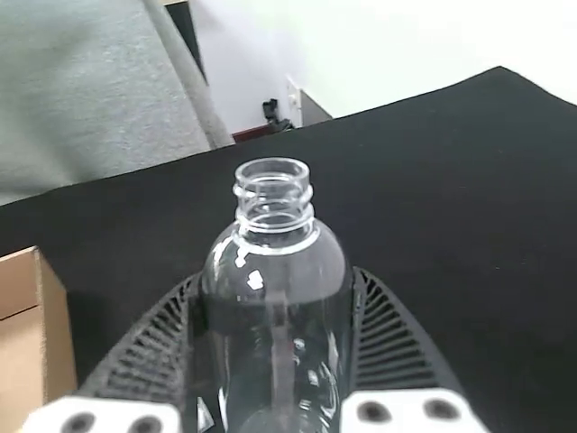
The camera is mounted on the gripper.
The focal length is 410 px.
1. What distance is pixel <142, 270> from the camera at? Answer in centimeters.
33.8 cm
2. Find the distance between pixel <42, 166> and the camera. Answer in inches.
17.1 in
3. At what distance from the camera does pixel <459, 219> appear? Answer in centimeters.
32.1 cm
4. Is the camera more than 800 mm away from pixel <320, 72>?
Yes
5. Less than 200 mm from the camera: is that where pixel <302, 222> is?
Yes
